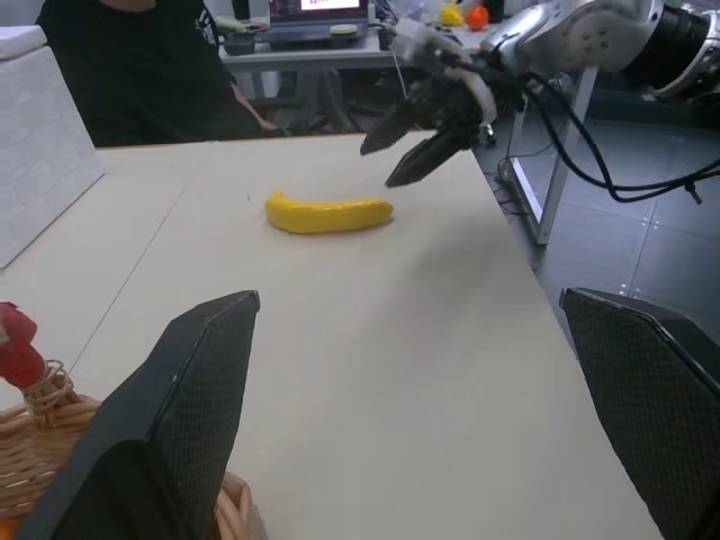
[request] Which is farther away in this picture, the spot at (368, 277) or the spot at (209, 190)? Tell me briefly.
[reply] The spot at (209, 190) is farther.
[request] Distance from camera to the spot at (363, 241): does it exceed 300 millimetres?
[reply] yes
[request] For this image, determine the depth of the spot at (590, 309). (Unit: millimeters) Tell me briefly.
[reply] The camera is 91 millimetres from the spot at (590, 309).
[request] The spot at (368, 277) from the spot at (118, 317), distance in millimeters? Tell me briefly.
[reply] Approximately 231 millimetres.
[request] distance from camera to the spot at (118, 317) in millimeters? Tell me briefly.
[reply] The spot at (118, 317) sits about 401 millimetres away.
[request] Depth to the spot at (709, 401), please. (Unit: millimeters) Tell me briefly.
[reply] Estimated at 61 millimetres.
